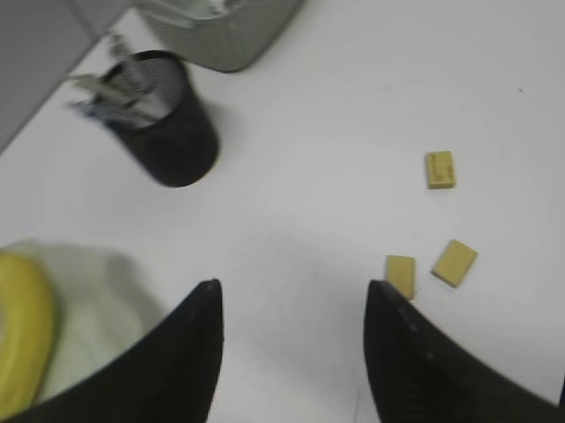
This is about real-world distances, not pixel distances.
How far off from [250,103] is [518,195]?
265mm

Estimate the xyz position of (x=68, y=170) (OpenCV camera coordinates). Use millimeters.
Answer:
(-224, -26, 457)

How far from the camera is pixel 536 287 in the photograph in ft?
1.083

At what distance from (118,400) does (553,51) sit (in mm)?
483

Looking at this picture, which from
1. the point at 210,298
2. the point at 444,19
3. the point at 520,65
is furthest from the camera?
the point at 444,19

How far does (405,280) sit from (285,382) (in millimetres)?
121

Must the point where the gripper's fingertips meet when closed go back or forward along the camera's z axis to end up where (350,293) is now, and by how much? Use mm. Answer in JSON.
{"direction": "forward", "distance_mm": 230}

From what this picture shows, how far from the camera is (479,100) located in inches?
16.06

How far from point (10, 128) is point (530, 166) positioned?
0.530 meters

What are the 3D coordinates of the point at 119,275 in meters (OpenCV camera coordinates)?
(-0.129, 0.063, 0.346)

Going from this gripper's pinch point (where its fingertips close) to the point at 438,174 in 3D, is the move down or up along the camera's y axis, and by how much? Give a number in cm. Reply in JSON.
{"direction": "up", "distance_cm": 4.9}

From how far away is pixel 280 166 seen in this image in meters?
0.414

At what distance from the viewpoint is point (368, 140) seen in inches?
16.14

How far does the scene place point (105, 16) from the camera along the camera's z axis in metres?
0.549

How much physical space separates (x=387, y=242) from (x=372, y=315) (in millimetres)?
265

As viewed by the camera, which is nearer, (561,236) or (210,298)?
(210,298)

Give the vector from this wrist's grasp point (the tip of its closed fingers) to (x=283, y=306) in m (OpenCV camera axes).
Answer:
(-0.001, 0.059, 0.235)

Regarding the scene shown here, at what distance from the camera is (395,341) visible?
9.0cm

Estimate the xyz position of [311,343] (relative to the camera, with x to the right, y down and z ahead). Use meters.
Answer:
(0.022, 0.115, 0.340)

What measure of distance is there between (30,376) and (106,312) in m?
0.069

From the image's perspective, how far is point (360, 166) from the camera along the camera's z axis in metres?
0.399

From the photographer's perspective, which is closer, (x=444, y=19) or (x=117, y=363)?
(x=117, y=363)

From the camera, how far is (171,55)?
1.230ft

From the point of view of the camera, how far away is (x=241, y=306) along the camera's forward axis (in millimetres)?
362

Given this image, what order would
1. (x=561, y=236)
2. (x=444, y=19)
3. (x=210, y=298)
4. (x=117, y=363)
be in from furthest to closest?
1. (x=444, y=19)
2. (x=561, y=236)
3. (x=210, y=298)
4. (x=117, y=363)

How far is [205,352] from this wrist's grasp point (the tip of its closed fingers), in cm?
2.9
